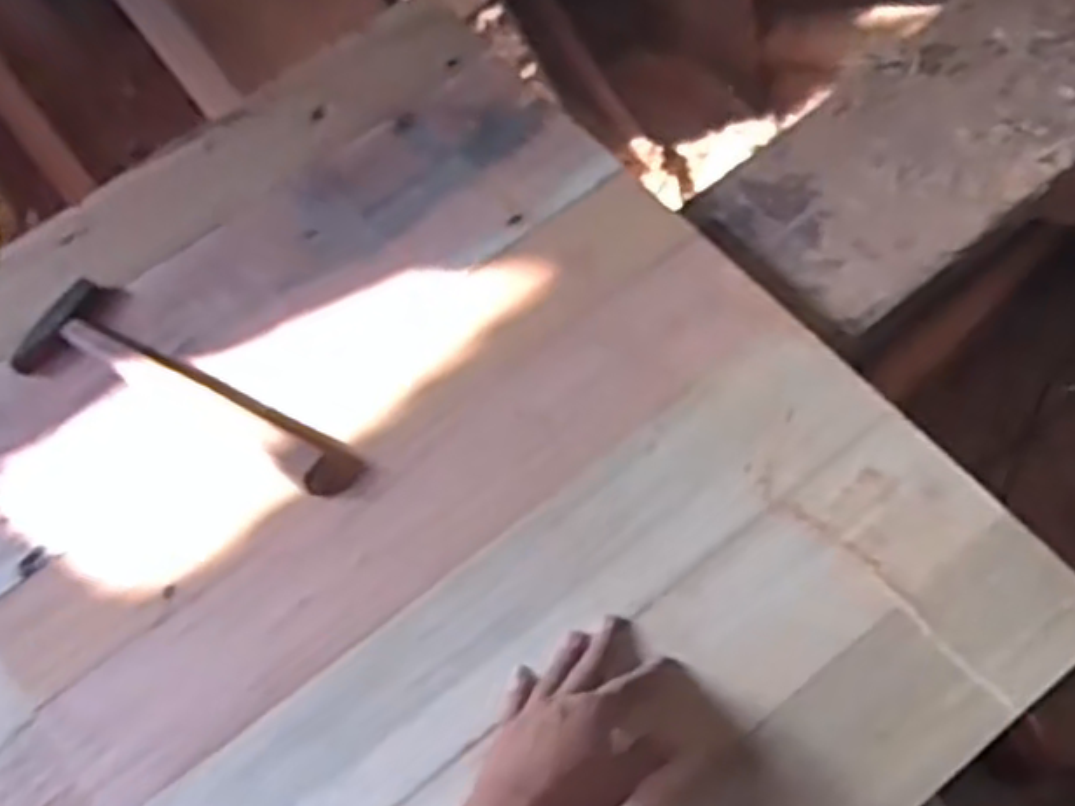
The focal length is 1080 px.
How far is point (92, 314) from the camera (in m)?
0.82
